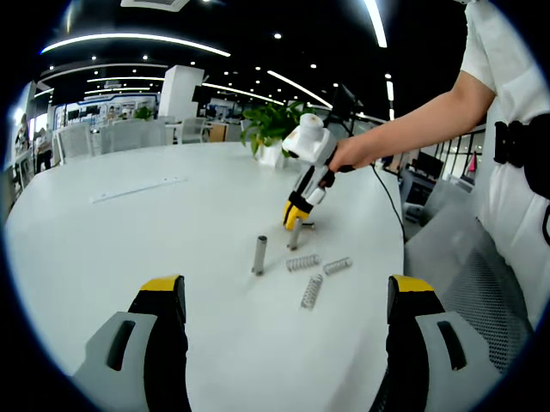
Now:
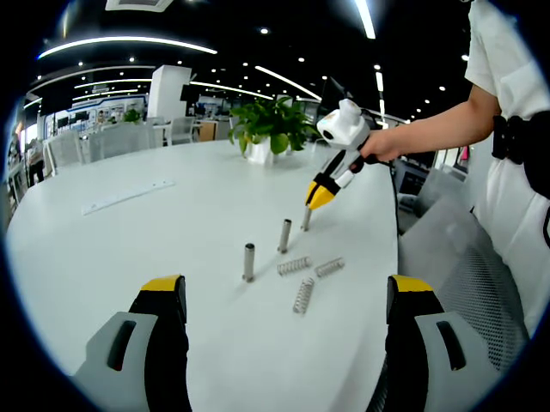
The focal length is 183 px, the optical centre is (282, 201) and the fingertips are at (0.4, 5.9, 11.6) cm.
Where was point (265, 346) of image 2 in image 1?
[271, 339]
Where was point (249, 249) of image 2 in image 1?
[261, 241]
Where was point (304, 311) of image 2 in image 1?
[311, 306]
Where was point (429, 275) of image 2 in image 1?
[434, 278]
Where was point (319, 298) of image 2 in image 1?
[326, 294]
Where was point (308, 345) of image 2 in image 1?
[314, 340]
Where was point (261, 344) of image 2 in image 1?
[267, 338]
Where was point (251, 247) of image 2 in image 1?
[263, 239]
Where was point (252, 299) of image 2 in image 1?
[260, 293]
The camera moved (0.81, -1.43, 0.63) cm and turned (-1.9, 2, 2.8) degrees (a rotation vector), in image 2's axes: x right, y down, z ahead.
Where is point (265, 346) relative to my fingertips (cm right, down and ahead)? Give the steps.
Same point in image 1: (271, 339)
Lens distortion: too large to triangulate
Depth by eye ~ 14.2 cm
Right of the camera ~ -1.8 cm
Down from the camera ~ 14.9 cm
From the fingertips = (right, down, depth) - fingertips = (-1.8, 14.9, 14.2) - (0.4, 5.9, 11.6) = (-2.2, 9.0, 2.6) cm
If I closed now, would that point be between the fingertips? no
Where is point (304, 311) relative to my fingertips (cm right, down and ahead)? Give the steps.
Same point in image 1: (311, 306)
Lens distortion: too large to triangulate
Depth by eye ~ 19.0 cm
Right of the camera ~ 2.6 cm
Down from the camera ~ 13.4 cm
From the fingertips = (right, down, depth) - fingertips = (2.6, 13.4, 19.0) - (0.4, 5.9, 11.6) = (2.2, 7.5, 7.4) cm
If I closed now, would that point be between the fingertips? no
